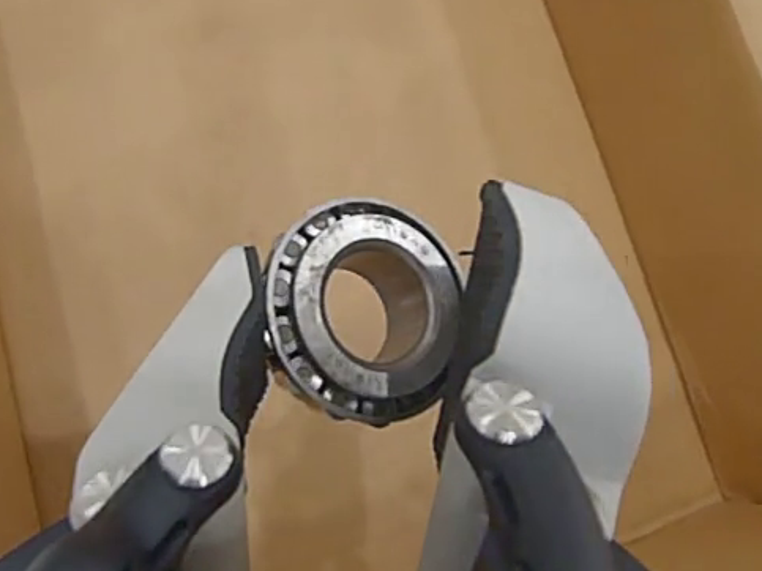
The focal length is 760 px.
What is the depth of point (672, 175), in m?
0.220
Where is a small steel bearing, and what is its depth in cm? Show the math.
Location: (382, 243)
Opposite edges: (363, 199), (363, 423)
Apparent span = 423 - 199 = 224 px
Actual span ≈ 3.6 cm
Distance from the camera = focal length · actual span / apparent span = 760 · 3.6 / 224 = 12.2 cm
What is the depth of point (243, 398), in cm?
10.6
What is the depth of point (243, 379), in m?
0.106
